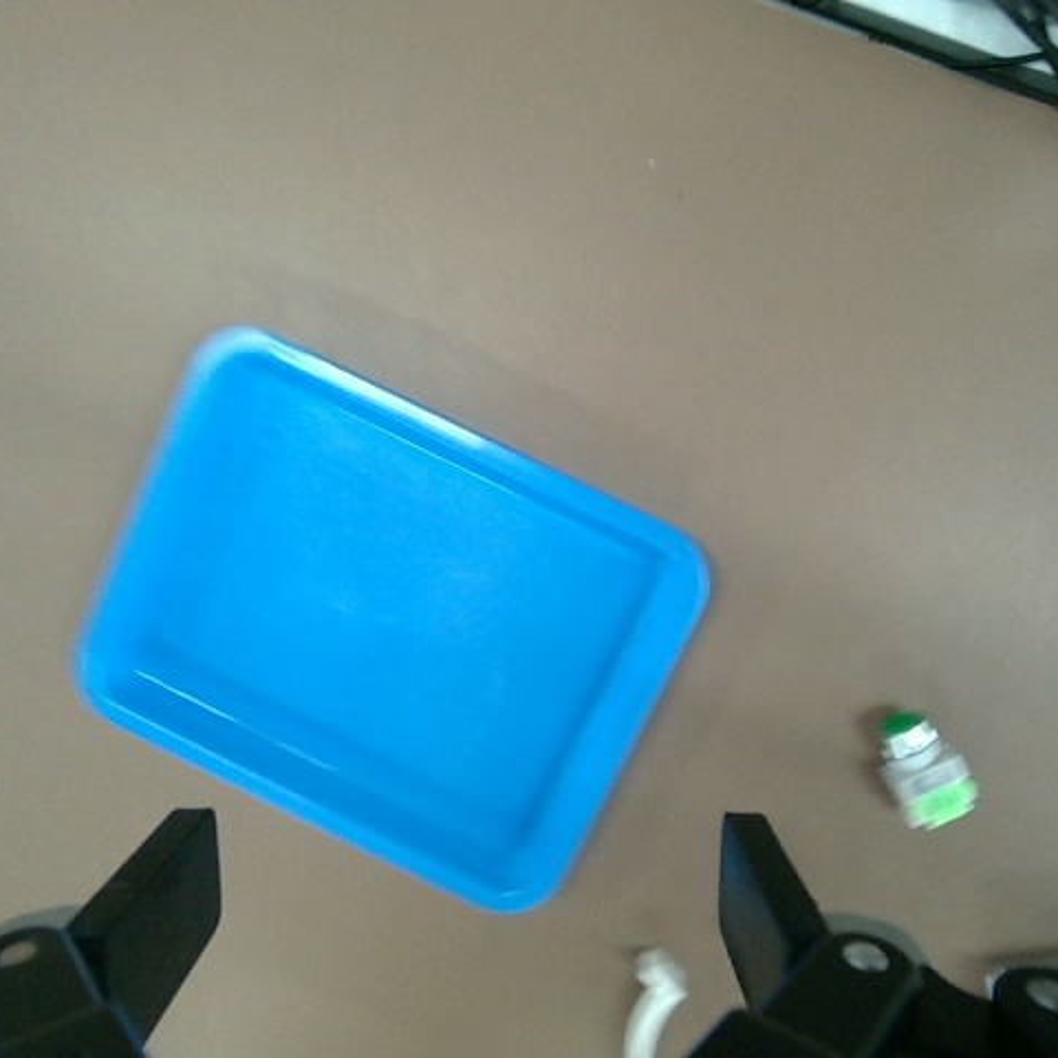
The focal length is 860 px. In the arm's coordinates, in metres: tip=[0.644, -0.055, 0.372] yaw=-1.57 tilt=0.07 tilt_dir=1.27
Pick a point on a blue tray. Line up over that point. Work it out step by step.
Blue tray: pixel (371, 616)
Spot straight below the gripper: (548, 598)
Offset right in the image ≈ -0.113 m
Offset up in the image ≈ -0.011 m
Image right, in the arm's axes = (cos(yaw), sin(yaw)) = (cos(-1.57), sin(-1.57)) = (0.001, -1.000)
Image up, in the arm's axes = (-sin(yaw), cos(yaw)) = (1.000, 0.001)
Move = offset right × image right + offset up × image up = -0.113 × (0.001, -1.000) + (-0.011) × (1.000, 0.001) = (-0.011, 0.113) m
New position = tip + move = (0.644, -0.055) + (-0.011, 0.113) = (0.633, 0.058) m
Length of the move = √((-0.011)² + 0.113²) = 0.114 m
Already lined up (within 0.02 m)? 0.114 ≥ 0.02, so no
